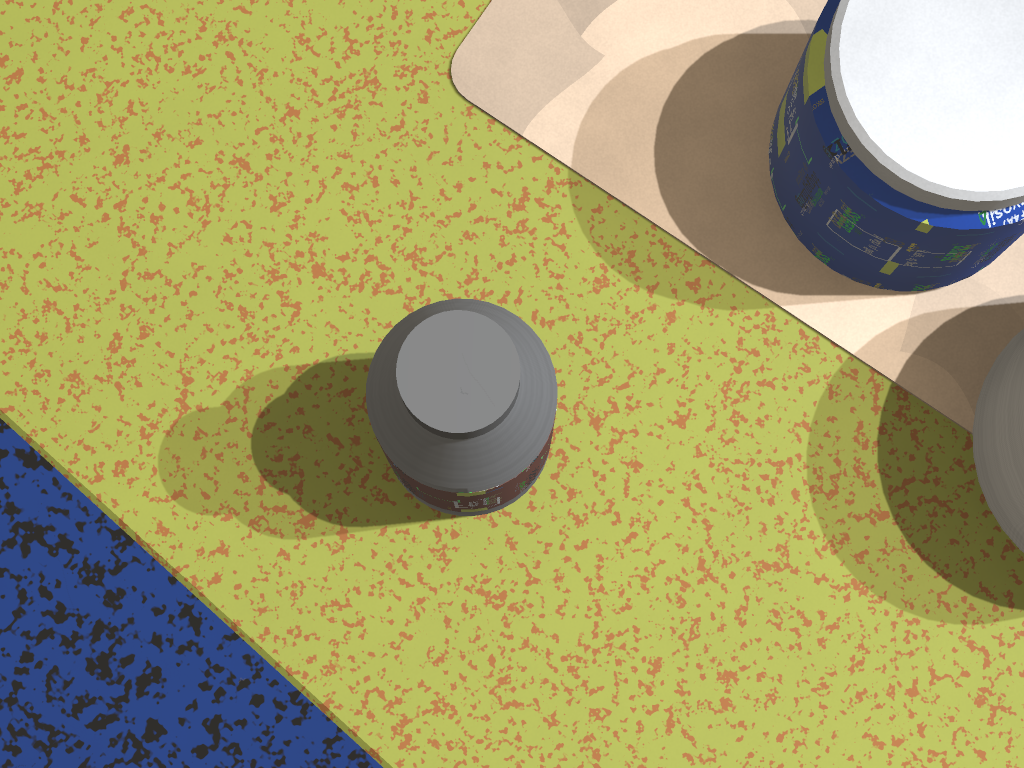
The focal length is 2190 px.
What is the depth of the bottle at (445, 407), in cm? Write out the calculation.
True span ~ 4.8 cm
Edge pixels: (367, 407), (556, 407)
Apparent span = 556 - 367 = 189 px
Distance = focal length * true span / apparent span = 2190 * 4.8 / 189 = 55.6 cm
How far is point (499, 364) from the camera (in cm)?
52.8
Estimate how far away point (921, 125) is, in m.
0.546
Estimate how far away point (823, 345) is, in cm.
65.3
